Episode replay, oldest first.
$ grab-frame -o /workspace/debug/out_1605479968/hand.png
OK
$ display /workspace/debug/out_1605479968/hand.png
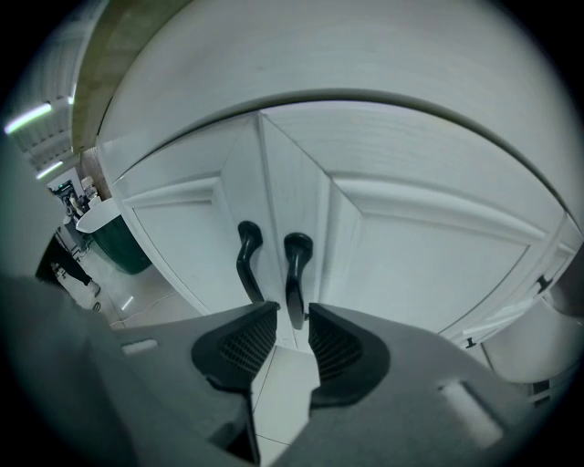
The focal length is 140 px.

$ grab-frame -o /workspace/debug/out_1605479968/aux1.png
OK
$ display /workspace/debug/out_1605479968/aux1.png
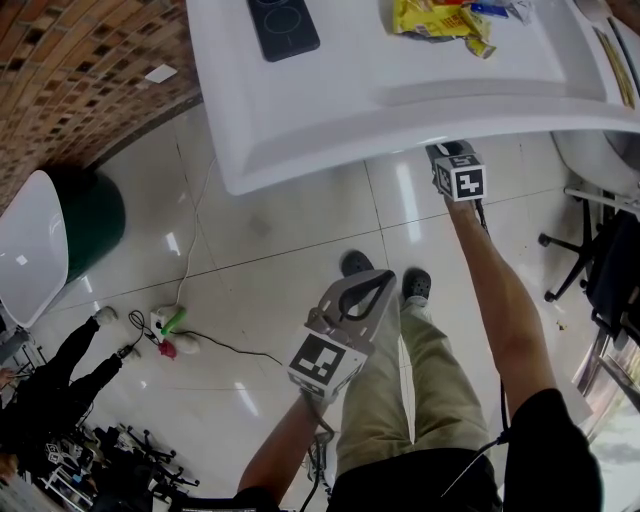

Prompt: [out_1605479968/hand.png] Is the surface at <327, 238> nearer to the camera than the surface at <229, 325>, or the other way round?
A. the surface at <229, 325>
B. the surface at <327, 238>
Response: A

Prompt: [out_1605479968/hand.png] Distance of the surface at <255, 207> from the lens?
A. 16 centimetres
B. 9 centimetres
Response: B

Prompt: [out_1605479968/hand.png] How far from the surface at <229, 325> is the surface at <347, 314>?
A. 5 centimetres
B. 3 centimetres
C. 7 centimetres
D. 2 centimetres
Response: C

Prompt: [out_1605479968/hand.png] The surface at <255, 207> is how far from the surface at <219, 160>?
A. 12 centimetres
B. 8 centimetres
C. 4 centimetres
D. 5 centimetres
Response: C

